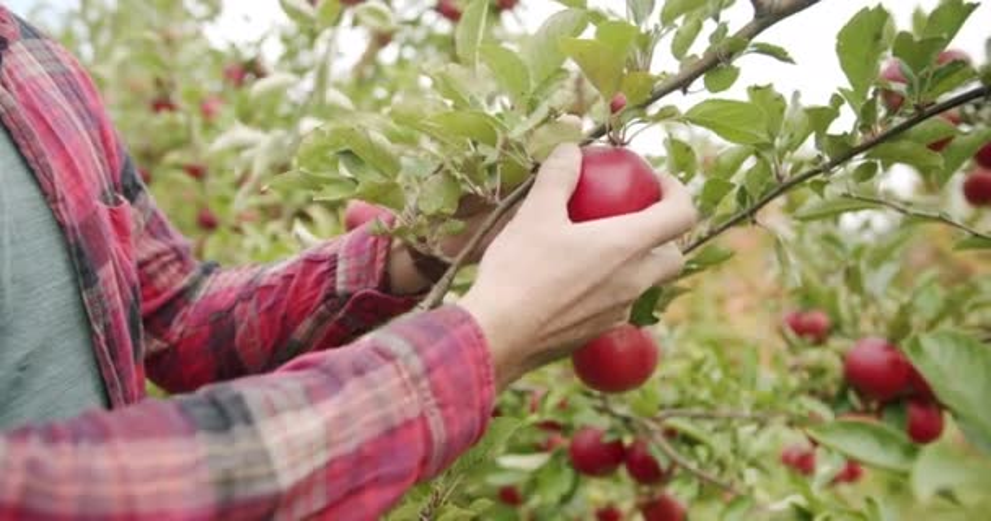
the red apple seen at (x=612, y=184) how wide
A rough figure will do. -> 7 cm
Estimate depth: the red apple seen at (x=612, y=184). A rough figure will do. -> 123 cm
